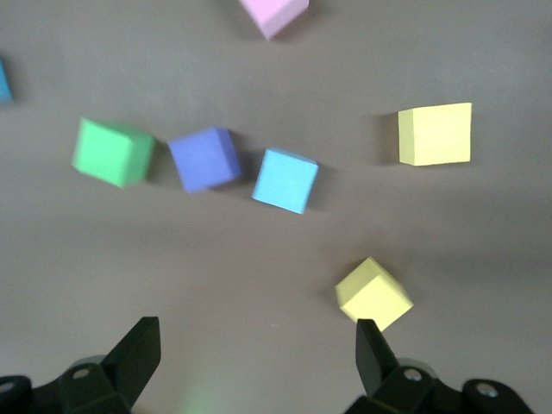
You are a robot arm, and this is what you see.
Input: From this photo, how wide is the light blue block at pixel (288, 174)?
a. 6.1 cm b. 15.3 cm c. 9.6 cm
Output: a
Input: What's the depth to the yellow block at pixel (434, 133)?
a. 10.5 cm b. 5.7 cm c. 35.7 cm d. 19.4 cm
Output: c
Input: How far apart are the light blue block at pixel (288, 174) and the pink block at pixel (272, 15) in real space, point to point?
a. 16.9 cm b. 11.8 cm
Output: a
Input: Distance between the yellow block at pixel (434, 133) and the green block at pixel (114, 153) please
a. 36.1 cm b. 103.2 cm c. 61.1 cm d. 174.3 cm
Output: a
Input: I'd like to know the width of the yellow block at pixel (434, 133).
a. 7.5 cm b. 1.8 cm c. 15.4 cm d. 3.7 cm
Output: a
